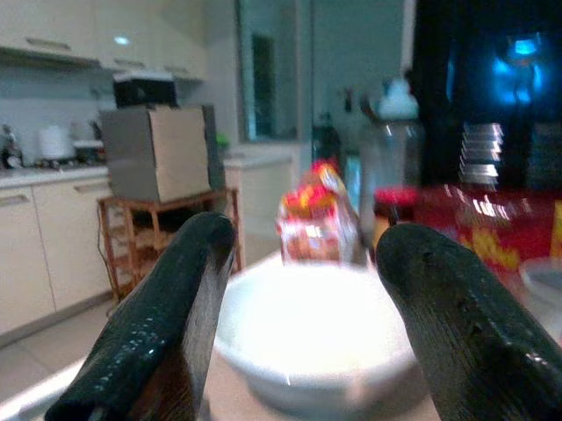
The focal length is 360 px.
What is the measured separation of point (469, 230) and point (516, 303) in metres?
0.35

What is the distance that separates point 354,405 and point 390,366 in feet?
0.12

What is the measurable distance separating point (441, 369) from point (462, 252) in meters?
0.03

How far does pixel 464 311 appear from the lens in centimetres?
6.3

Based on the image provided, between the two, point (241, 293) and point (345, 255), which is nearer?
point (241, 293)

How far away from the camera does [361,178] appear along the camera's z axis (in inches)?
22.04

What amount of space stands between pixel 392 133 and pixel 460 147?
0.411ft

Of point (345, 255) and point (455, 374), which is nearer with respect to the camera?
point (455, 374)

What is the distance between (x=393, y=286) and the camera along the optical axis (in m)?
0.09

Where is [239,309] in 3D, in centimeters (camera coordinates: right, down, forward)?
(-3.3, 8.7, 29.5)

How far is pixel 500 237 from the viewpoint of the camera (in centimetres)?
35.3

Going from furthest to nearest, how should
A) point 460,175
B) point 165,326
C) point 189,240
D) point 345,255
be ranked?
1. point 460,175
2. point 345,255
3. point 189,240
4. point 165,326

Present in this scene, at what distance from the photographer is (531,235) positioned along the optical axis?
339 mm

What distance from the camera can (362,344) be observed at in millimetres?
297

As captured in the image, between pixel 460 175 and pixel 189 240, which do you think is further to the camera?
pixel 460 175

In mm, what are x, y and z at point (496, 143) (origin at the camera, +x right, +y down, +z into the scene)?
(323, -91, 524)

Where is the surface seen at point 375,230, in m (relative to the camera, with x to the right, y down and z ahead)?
(0.134, 0.036, 0.493)

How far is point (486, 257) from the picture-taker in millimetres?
363

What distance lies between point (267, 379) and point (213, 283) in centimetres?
15.2

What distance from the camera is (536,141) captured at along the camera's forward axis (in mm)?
496

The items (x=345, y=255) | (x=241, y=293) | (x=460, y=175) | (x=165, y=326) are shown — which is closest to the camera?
(x=165, y=326)

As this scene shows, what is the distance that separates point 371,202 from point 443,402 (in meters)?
0.48

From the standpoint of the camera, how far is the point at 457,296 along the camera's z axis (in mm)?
65
